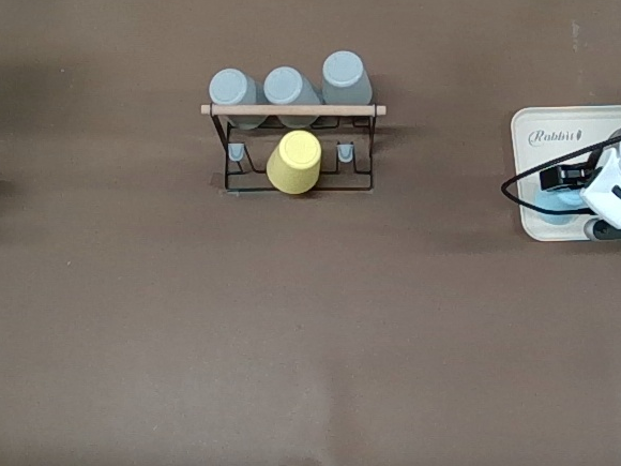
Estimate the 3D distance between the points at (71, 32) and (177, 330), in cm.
54.4
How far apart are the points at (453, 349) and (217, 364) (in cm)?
34.6
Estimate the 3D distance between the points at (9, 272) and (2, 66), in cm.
35.5
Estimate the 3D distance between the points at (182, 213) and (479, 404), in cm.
52.7
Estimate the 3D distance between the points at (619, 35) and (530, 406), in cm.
63.1
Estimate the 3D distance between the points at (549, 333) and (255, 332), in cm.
43.5
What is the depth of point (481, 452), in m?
0.982
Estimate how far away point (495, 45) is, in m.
1.190
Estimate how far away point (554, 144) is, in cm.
112.7
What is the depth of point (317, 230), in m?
1.087
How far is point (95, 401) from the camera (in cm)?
100.4
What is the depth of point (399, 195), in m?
1.105
